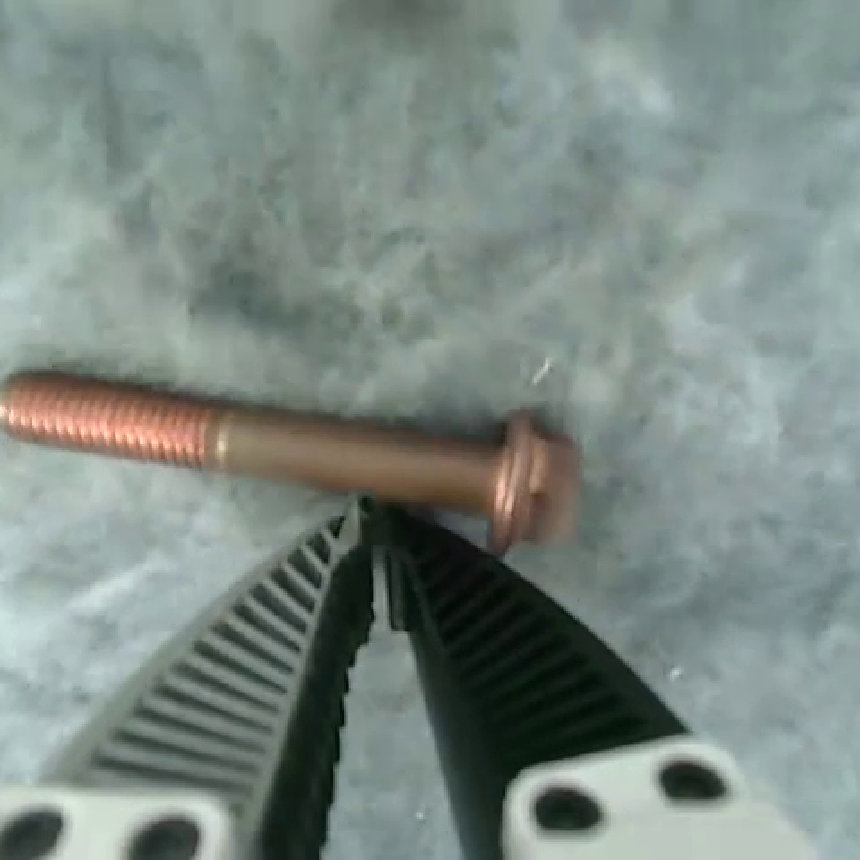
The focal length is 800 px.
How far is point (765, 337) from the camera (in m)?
0.11
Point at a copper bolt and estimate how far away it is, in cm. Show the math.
Position in the image: (285, 448)
Endpoints: (22, 439), (577, 487)
Apparent size = sqrt((577 - 22)^2 + (487 - 439)^2) = 557 px
True size: about 8.0 cm
Depth = focal length * true size / apparent size = 800 * 8.0 / 557 = 11.5 cm
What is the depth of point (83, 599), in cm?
12.8
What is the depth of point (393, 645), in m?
0.13
